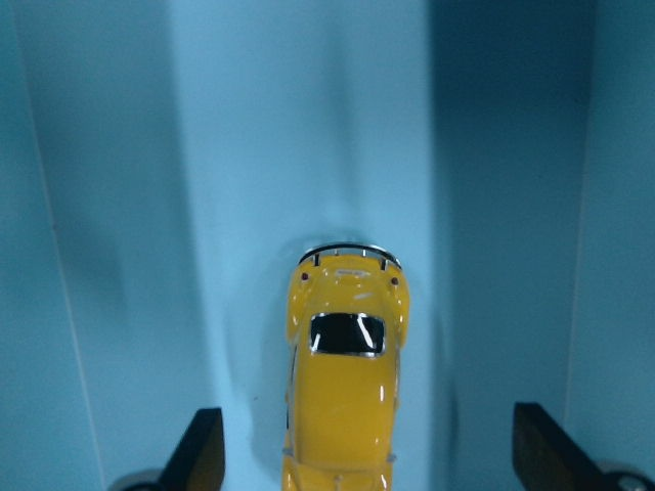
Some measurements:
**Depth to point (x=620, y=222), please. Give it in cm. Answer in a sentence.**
Point (x=620, y=222) sits about 18.0 centimetres away.

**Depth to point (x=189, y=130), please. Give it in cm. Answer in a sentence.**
Point (x=189, y=130) sits about 18.3 centimetres away.

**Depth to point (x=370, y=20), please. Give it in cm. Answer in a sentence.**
Point (x=370, y=20) sits about 17.2 centimetres away.

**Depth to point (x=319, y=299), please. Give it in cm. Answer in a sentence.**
Point (x=319, y=299) sits about 16.8 centimetres away.

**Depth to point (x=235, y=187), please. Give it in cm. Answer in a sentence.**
Point (x=235, y=187) sits about 18.9 centimetres away.

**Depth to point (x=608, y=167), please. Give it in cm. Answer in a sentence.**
Point (x=608, y=167) sits about 17.9 centimetres away.

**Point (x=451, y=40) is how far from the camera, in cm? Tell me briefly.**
17.3 centimetres or so.

